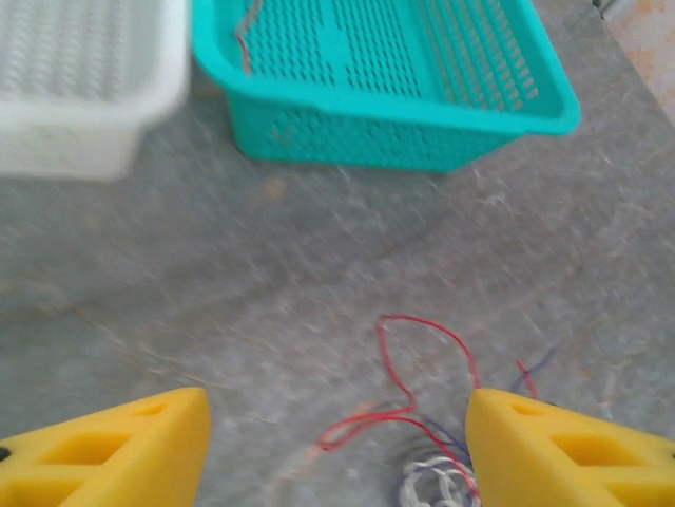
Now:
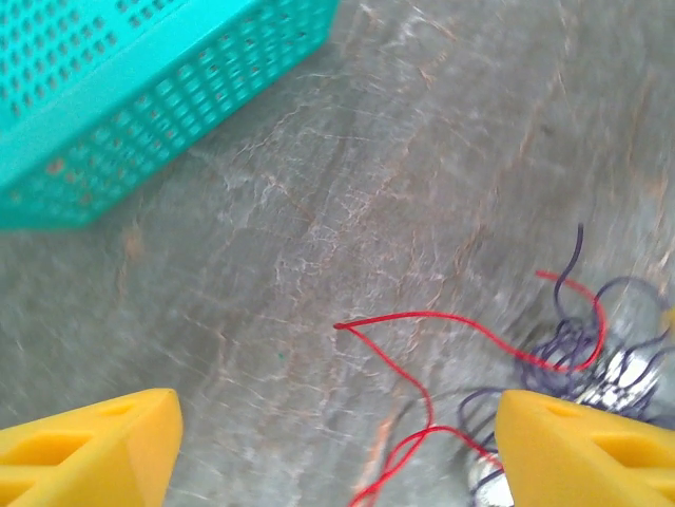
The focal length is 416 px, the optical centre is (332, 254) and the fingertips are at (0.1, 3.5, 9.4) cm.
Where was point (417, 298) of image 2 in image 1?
[425, 343]
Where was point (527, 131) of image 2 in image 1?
[529, 297]
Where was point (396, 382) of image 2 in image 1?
[386, 384]
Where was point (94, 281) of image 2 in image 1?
[233, 190]
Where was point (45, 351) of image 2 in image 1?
[172, 207]
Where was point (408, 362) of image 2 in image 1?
[400, 377]
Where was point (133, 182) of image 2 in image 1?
[294, 157]
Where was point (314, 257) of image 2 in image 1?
[378, 277]
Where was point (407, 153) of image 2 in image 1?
[460, 261]
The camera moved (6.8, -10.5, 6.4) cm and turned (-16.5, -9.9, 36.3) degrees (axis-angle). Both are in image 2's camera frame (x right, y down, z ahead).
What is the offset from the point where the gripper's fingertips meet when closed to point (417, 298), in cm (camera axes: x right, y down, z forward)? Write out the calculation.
Match in image 1: (425, 343)
Lens distortion: small
With the camera's turn undone = (425, 343) rotated by (16.5, 9.9, -36.3) degrees = (500, 131)
Shift in y = 131 - 298 = -167 px
Pixels from centre = 131 - 254 = -123 px
Depth = (focal length * move down - pixels from centre * move ahead) / shift = (416 * (-10.5) - (-123) * 6.4) / (-167) = (-4368 - (-787.2)) / (-167) = -3580.8 / (-167) = 21.4 cm
Right of the camera = (x - centre x) * depth / focal length = (417 - 332) * 21.4 / 416 = 4.4 cm
Down from the camera = (y - centre y) * depth / focal length = (298 - 254) * 21.4 / 416 = 2.3 cm
Offset = (right, down, depth) - fingertips = (4.4, 2.3, 21.4) - (0.1, 3.5, 9.4) = (4.3, -1.2, 12.0) cm
Would the fingertips close on that exact spot? no
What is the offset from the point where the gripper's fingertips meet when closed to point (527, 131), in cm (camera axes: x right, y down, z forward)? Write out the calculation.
Match in image 1: (529, 297)
Lens distortion: small
With the camera's turn undone = (529, 297) rotated by (16.5, 9.9, -36.3) degrees = (581, 9)
Shift in y = 9 - 131 = -122 px
Pixels from centre = 9 - 254 = -245 px
Depth = (focal length * move down - pixels from centre * move ahead) / shift = (416 * (-10.5) - (-245) * 6.4) / (-122) = (-4368 - (-1568)) / (-122) = -2800 / (-122) = 23.0 cm
Right of the camera: about 10.9 cm
Down from the camera: about -6.9 cm
Offset = (right, down, depth) - fingertips = (10.9, -6.9, 23.0) - (0.1, 3.5, 9.4) = (10.8, -10.4, 13.6) cm
Would the fingertips close on that exact spot? no
